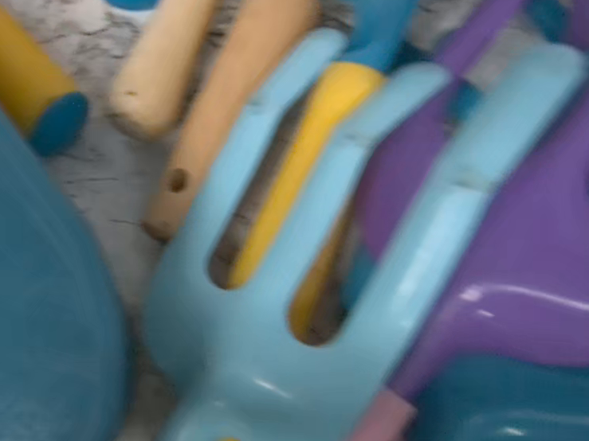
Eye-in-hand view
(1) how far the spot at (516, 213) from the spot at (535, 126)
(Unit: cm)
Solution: 1.9
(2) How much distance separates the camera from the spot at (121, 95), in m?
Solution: 0.160
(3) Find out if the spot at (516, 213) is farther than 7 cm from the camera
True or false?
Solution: true
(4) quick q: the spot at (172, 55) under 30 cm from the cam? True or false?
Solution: true
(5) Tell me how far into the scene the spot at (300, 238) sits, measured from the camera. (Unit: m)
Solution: 0.141
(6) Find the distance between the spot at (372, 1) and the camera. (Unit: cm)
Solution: 16.4
